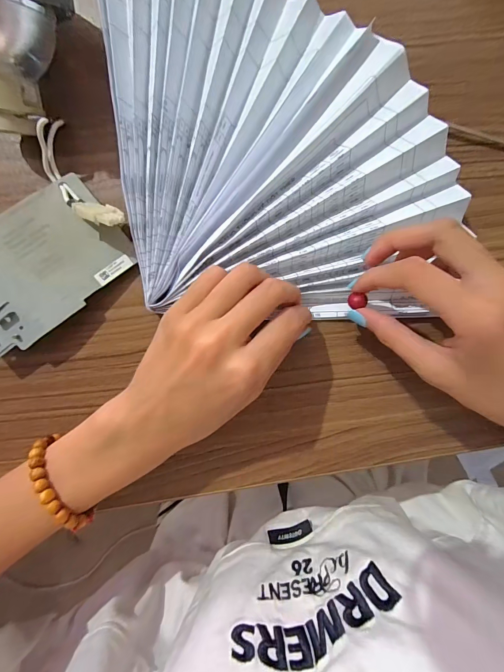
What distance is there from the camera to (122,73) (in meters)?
0.187

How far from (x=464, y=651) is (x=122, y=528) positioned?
1.075 meters

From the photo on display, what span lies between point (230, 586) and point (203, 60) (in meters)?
0.326

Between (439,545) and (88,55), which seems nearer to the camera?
(88,55)

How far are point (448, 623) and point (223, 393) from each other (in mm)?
155

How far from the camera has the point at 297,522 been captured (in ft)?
0.863

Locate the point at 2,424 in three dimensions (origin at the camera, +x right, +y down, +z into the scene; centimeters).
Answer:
(-16.0, 5.7, 22.2)

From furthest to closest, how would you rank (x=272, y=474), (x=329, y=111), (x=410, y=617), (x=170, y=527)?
(x=170, y=527) > (x=272, y=474) > (x=329, y=111) > (x=410, y=617)

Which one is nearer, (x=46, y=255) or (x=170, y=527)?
(x=46, y=255)

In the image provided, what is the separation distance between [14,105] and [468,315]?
0.833 ft

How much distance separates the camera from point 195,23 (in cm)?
19.2

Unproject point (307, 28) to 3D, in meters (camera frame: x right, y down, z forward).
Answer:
(0.035, -0.189, 0.194)

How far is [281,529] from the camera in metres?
0.259

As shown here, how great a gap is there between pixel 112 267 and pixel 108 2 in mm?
147

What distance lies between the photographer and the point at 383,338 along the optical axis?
0.185 metres

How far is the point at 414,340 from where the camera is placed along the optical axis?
0.579 feet

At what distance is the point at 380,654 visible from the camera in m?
0.151

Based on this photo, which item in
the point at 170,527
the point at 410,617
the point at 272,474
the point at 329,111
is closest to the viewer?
the point at 410,617

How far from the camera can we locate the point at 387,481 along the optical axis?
1.161 ft

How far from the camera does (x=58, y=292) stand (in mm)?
202

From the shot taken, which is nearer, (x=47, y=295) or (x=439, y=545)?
(x=47, y=295)

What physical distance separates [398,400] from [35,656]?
0.316m

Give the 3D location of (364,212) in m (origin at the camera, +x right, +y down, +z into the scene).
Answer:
(0.071, -0.078, 0.199)
